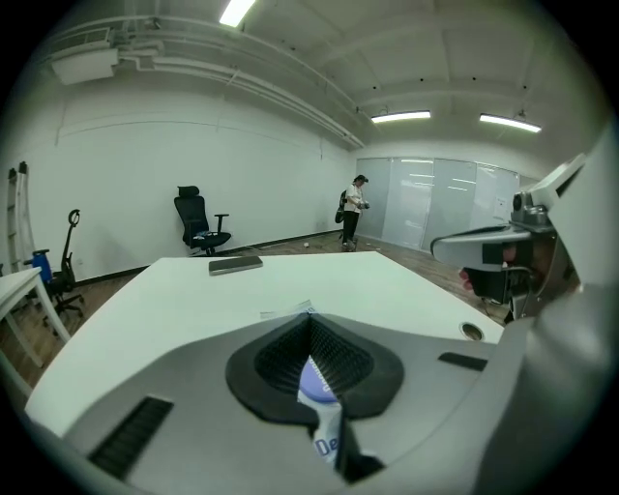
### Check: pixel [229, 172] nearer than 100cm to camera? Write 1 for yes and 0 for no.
0

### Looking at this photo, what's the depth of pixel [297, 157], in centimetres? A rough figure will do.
It's about 285cm away.

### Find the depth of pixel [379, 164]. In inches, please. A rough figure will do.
Approximately 143in.

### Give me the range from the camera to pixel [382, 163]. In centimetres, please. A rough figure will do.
Approximately 356cm.

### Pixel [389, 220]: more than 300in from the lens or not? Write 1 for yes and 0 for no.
0

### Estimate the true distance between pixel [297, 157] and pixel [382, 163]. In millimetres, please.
approx 2483mm

